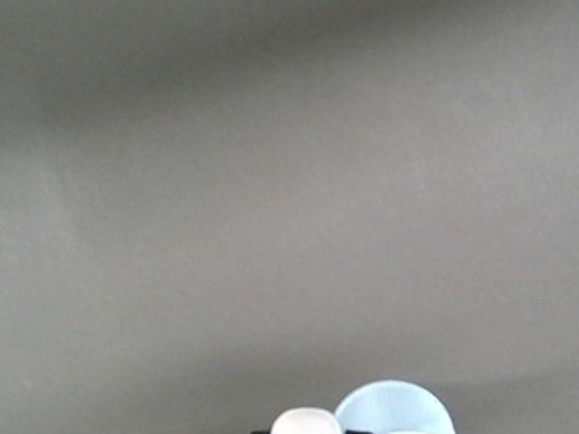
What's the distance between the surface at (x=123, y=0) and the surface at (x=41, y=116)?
8.9 cm.

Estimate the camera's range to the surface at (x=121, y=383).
43.5 cm.

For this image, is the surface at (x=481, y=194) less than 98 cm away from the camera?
Yes.

